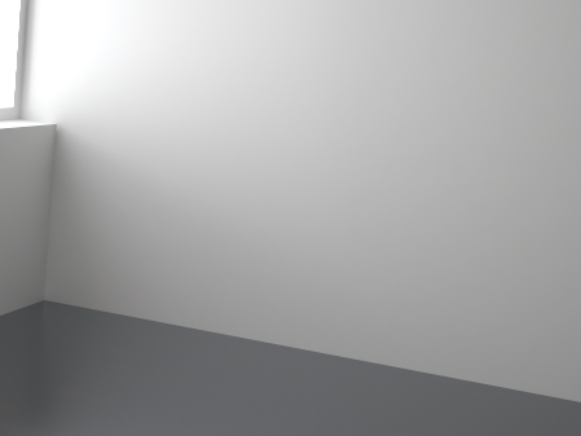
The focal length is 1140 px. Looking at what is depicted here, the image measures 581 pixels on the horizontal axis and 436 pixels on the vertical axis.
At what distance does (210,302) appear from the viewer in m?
5.30

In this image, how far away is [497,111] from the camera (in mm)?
4754

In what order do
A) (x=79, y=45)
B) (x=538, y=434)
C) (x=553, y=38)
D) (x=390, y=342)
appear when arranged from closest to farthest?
(x=538, y=434), (x=553, y=38), (x=390, y=342), (x=79, y=45)

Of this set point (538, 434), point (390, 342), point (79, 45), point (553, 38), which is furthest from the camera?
point (79, 45)

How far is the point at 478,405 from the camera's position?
4.61 meters

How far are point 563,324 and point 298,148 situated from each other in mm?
1363

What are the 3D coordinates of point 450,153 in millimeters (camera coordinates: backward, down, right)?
(-4843, -276, 681)

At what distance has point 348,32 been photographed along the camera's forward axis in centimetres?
492

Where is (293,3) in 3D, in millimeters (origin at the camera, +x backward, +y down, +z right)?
(-4993, -949, 11)

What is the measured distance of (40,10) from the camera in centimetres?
541

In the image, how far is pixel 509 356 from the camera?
4.87m

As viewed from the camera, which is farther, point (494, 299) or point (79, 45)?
point (79, 45)

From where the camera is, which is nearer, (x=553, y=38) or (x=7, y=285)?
(x=553, y=38)

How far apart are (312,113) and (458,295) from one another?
1017 millimetres

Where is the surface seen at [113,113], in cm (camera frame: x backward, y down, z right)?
(-535, -50, -84)

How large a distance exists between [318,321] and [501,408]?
937 mm

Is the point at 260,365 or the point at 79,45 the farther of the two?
the point at 79,45

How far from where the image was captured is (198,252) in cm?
529

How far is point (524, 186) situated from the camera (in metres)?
4.75

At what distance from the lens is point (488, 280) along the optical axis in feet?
15.9

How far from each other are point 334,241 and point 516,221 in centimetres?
81

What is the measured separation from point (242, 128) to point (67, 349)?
1.24 meters

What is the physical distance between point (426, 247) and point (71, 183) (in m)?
1.75
